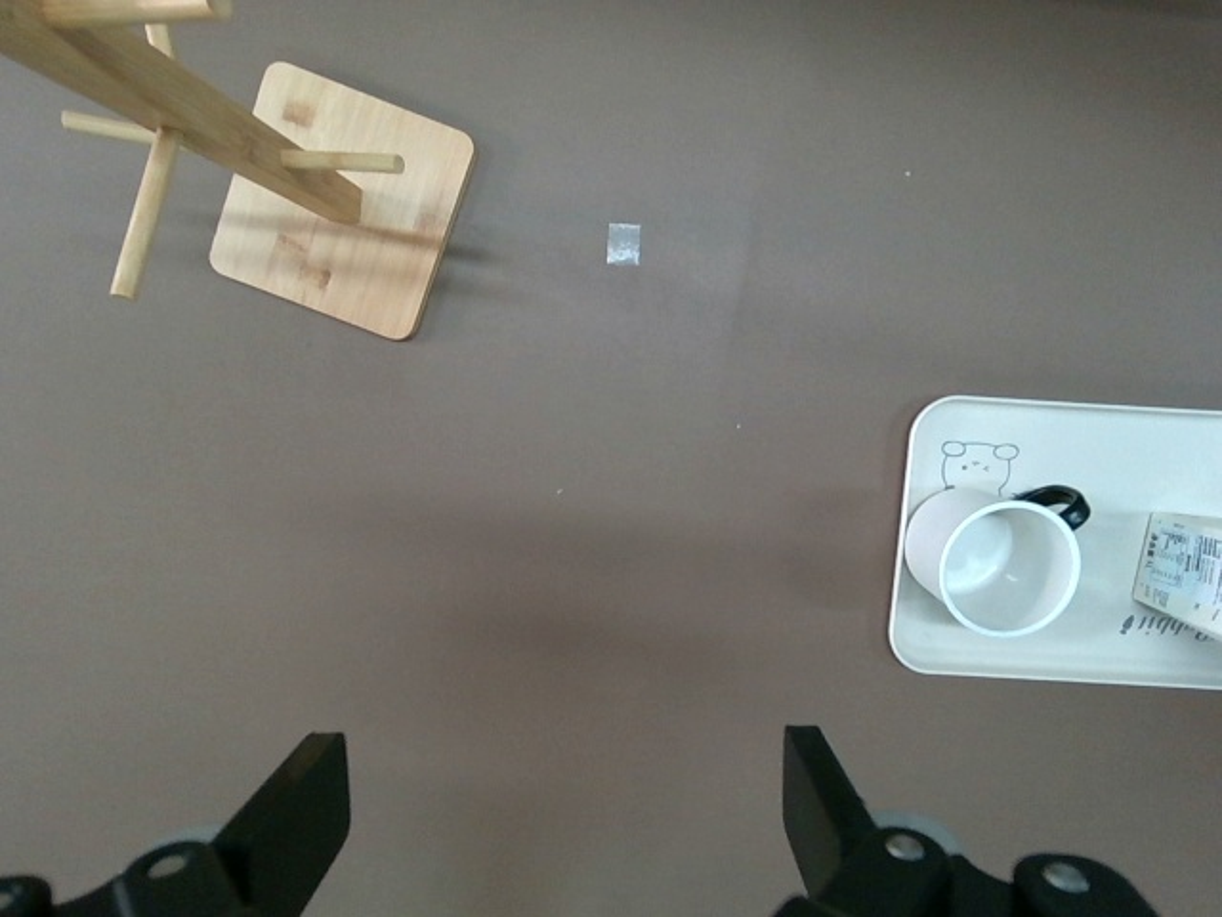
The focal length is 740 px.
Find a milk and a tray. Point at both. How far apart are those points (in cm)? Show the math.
Milk: pixel (1184, 570), depth ≈ 53.7 cm
Tray: pixel (957, 652), depth ≈ 58.9 cm
Offset in the image plane ≈ 16.1 cm
Depth offset = 58.9 - 53.7 = 5.2 cm
Distance = √(offset in the image plane² + depth offset²) = √(16.1² + 5.2²) = 16.9 cm
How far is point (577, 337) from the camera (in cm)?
56.3
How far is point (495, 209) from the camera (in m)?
0.552
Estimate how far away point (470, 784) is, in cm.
60.8
